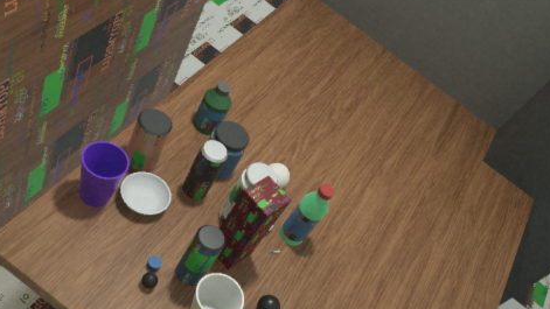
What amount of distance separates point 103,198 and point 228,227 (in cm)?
23.3

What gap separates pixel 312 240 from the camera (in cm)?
129.7

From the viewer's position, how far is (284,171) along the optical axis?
130.9 centimetres

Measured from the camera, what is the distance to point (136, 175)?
1.19 m

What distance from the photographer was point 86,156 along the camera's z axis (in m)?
1.10

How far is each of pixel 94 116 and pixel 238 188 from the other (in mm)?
887

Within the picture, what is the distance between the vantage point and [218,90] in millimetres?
1286

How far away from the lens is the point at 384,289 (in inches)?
50.95

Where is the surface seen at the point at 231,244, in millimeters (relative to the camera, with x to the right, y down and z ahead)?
(-80, 165, 1128)

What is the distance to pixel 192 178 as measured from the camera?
47.19 inches

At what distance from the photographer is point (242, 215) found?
1.07 m

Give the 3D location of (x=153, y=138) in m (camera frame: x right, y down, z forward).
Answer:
(-0.226, -0.030, 1.150)

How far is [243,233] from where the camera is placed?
109.3 centimetres

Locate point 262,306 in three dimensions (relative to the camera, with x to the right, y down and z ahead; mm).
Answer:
(-23, 276, 1111)

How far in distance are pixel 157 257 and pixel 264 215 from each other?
0.736ft

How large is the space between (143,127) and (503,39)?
3.388 ft
